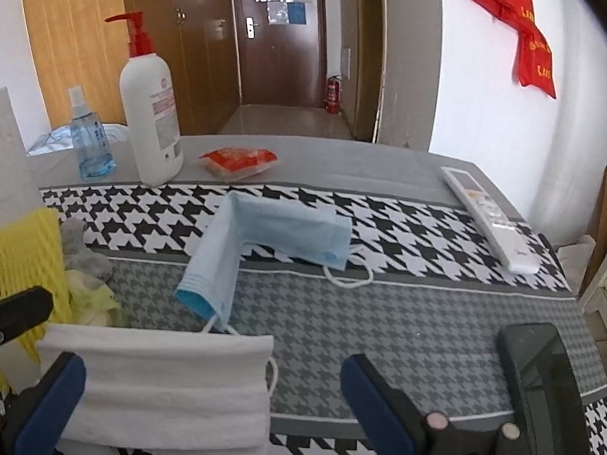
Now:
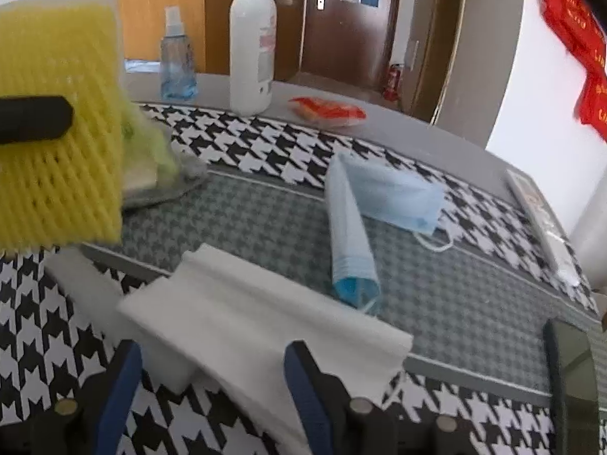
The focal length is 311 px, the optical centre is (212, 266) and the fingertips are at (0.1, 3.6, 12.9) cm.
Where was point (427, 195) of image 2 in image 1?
[331, 226]
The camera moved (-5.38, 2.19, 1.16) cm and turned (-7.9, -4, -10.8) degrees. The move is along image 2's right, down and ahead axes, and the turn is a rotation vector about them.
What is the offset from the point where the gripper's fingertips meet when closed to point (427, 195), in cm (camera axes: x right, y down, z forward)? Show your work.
Match in image 1: (331, 226)
Lens distortion: too large to triangulate
Depth by eye ≈ 17.6 cm
Right of the camera ≈ 15.2 cm
Down from the camera ≈ -5.0 cm
From the fingertips = (right, down, depth) - fingertips = (15.2, -5.0, 17.6) - (0.1, 3.6, 12.9) = (15.1, -8.6, 4.7) cm
If I closed now, would that point be between the fingertips? no
